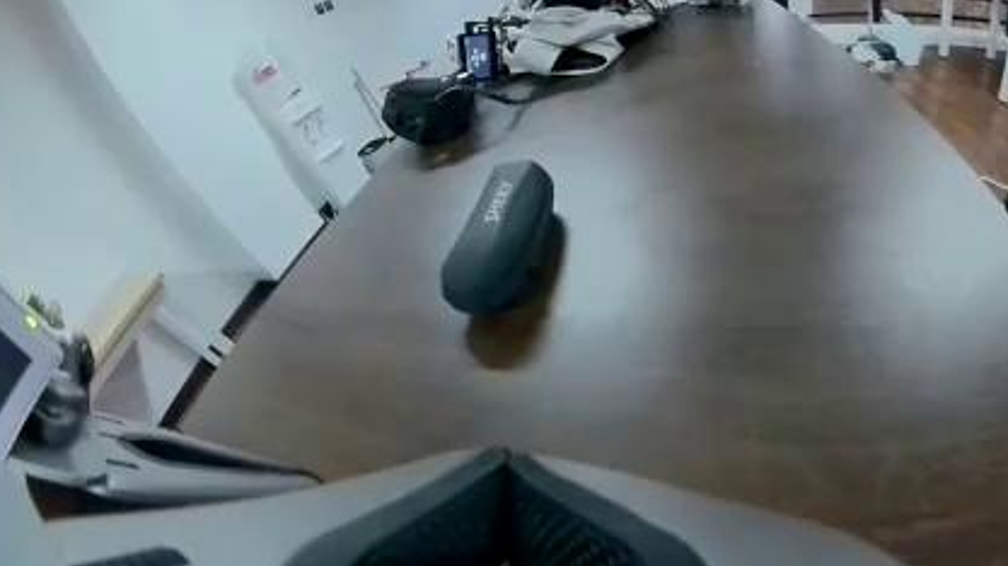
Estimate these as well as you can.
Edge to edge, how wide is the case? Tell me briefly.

The case is approximately 62 mm in width.

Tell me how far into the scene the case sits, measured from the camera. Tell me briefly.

Looking through the camera, the case is about 262 mm away.

